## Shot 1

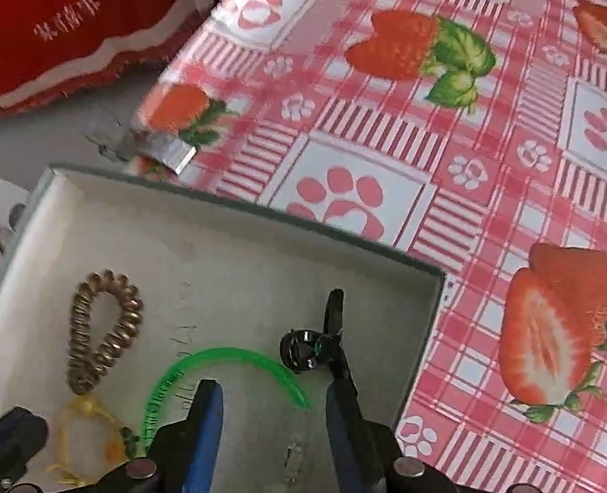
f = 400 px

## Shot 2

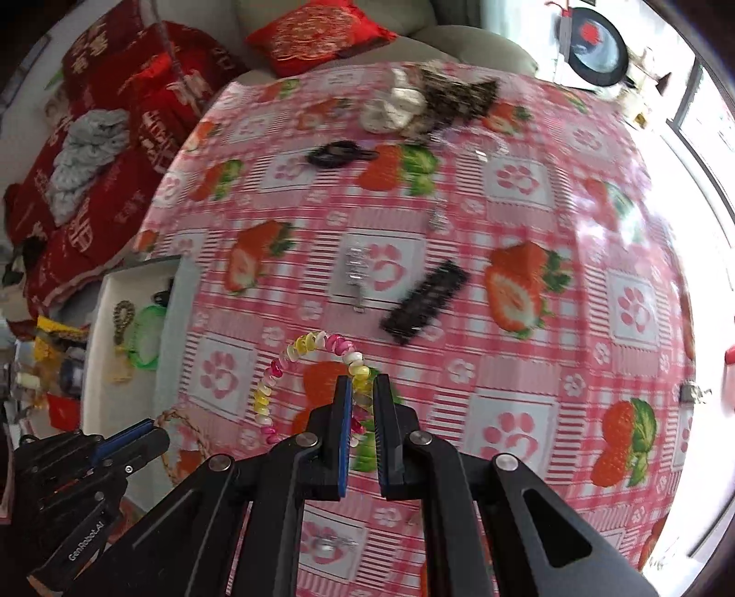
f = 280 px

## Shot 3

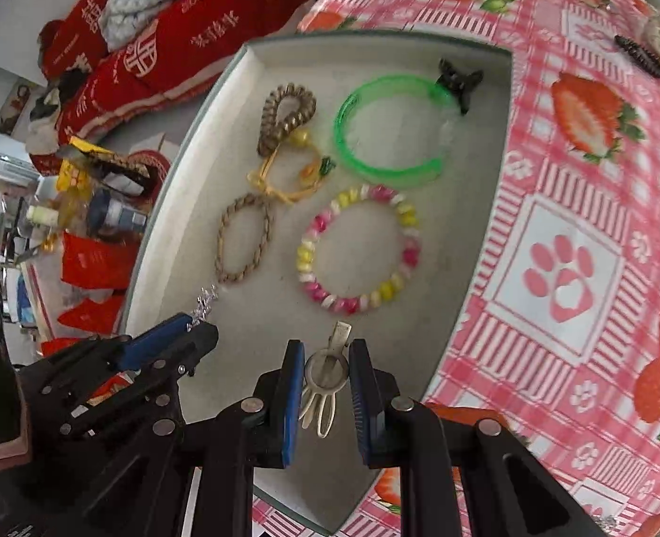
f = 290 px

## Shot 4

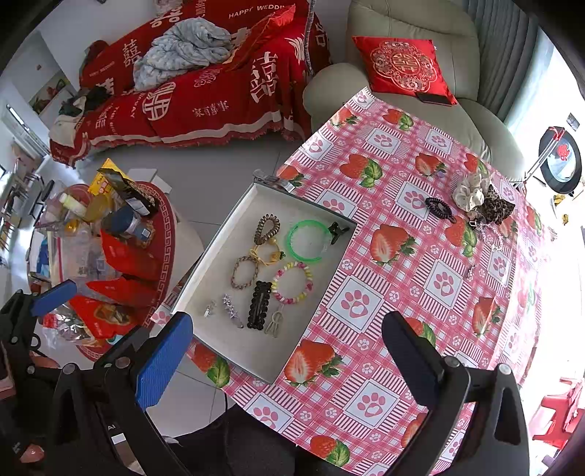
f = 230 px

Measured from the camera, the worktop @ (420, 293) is thirty-four centimetres away.
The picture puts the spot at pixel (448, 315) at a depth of thirty-one centimetres.
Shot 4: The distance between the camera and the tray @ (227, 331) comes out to thirty-five centimetres.
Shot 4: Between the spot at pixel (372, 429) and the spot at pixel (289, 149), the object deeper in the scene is the spot at pixel (289, 149).
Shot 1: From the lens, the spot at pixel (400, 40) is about twenty-two centimetres away.
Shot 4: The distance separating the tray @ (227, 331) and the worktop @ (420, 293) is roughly thirty-four centimetres.
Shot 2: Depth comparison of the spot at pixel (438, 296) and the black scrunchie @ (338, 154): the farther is the black scrunchie @ (338, 154).
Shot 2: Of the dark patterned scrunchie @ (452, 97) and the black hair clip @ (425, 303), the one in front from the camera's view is the black hair clip.
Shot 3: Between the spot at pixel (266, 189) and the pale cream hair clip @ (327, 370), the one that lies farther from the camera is the spot at pixel (266, 189).
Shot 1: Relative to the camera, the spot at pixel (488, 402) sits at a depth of fifteen centimetres.
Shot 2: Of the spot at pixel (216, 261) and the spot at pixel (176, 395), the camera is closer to the spot at pixel (176, 395).
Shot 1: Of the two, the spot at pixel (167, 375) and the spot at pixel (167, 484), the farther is the spot at pixel (167, 375).
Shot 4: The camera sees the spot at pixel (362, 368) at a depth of thirty-one centimetres.
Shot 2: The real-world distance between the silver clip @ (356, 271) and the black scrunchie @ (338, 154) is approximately fifteen centimetres.
